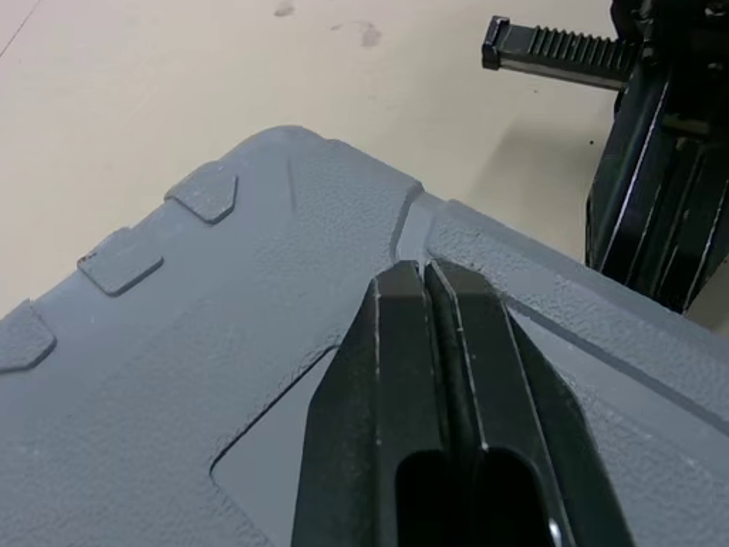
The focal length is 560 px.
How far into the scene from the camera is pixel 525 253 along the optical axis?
0.356ft

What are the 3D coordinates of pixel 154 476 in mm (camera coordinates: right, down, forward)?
(-33, 32, 89)

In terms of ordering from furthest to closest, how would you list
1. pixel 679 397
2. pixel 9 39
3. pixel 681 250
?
pixel 9 39, pixel 681 250, pixel 679 397

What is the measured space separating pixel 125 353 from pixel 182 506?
34 mm

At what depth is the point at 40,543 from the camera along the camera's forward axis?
87 mm

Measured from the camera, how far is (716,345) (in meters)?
0.086

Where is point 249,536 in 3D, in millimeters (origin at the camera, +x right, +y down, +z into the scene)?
(-17, 38, 81)

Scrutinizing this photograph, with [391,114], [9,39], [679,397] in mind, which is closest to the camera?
[679,397]

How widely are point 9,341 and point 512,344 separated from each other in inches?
4.02

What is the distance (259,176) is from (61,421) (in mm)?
63

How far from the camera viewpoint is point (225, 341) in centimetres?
10.4

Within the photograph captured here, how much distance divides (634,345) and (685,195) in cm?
4.4

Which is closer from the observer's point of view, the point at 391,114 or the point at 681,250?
the point at 681,250

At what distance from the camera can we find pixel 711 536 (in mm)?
72

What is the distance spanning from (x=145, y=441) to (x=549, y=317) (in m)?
0.072

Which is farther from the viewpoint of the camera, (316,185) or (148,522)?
(316,185)

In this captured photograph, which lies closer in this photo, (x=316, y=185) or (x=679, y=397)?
(x=679, y=397)

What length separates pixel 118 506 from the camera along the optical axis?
0.087 meters

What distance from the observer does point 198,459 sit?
0.090 m

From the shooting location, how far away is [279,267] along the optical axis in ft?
0.367

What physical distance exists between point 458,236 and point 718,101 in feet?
0.217

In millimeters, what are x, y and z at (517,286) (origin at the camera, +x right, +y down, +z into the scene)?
(29, 2, 103)

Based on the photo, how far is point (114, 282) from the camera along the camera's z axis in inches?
4.70
